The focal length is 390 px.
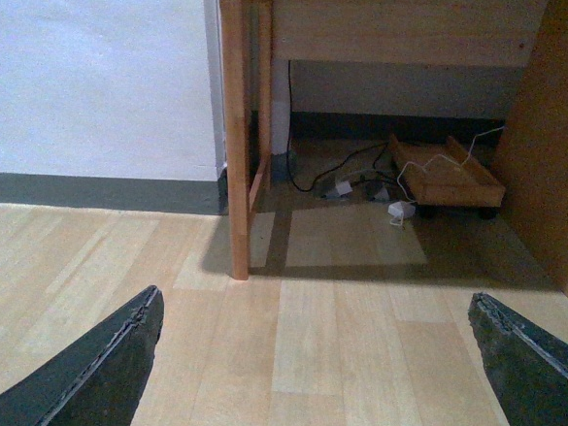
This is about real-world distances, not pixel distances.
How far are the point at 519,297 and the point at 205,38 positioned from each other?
98.5cm

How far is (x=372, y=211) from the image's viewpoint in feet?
3.88

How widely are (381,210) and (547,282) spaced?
1.521 feet

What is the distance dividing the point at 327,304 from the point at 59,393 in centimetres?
79.9

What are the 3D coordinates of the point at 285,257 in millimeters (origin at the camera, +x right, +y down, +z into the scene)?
(5, 113, 976)

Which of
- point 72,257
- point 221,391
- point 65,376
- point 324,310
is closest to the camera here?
point 65,376

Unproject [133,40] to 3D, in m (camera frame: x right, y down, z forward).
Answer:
(-0.395, -0.454, 1.019)

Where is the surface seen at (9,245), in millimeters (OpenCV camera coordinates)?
(-728, 88, 1010)

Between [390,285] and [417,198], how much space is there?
40.3 centimetres

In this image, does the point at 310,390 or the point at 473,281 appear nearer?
the point at 310,390

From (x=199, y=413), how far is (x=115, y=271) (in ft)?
1.48

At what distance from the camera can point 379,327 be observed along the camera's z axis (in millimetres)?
776

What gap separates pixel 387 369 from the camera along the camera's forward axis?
68.6 centimetres

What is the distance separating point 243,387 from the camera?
0.65 m

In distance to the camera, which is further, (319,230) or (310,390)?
(319,230)

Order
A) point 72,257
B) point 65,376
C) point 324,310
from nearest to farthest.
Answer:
point 65,376 < point 324,310 < point 72,257

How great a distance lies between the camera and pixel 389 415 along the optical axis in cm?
60.7

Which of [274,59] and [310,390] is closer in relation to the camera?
[310,390]

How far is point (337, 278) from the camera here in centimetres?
90.8

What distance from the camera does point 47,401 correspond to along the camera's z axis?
2.41 inches

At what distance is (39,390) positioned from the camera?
0.06 metres

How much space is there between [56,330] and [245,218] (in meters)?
0.44

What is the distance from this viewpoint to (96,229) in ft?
3.56
